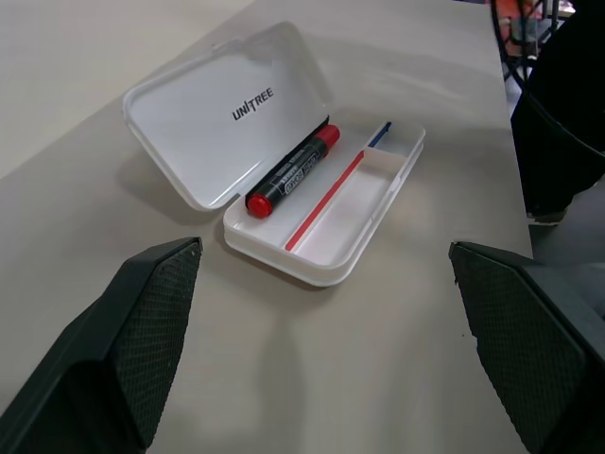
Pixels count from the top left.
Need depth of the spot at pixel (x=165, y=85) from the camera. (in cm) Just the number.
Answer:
21.8
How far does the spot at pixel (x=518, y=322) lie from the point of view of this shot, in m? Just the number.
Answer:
0.072
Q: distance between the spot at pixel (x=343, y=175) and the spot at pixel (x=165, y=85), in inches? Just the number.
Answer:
5.3
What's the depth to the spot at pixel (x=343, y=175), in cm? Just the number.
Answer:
27.7
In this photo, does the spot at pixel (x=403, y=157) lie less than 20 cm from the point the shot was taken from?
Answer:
no
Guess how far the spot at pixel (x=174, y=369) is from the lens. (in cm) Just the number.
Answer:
8.2
